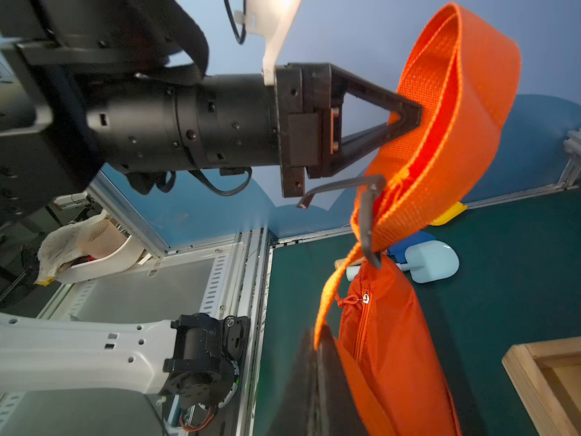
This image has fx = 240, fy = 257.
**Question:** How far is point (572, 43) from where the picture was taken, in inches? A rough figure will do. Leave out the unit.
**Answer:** 13

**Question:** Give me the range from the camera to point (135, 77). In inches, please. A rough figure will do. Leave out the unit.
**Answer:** 5

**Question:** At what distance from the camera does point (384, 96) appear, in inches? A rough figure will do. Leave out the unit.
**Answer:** 5

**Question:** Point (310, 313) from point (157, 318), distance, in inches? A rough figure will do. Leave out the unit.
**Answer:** 14

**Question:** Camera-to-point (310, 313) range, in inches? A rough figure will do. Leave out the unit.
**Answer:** 19

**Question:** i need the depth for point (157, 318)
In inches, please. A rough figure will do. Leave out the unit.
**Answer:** 22

